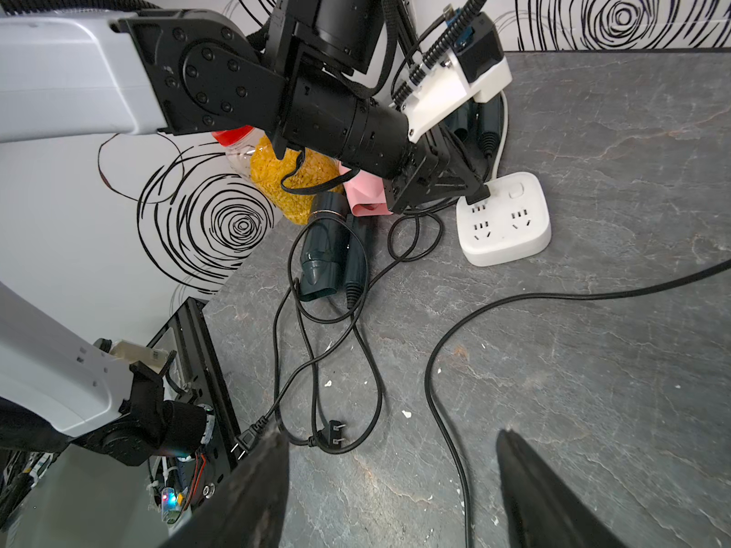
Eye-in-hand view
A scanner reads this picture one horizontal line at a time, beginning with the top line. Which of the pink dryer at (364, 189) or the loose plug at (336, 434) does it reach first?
the pink dryer
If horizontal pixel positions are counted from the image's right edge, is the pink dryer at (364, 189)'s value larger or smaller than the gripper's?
larger
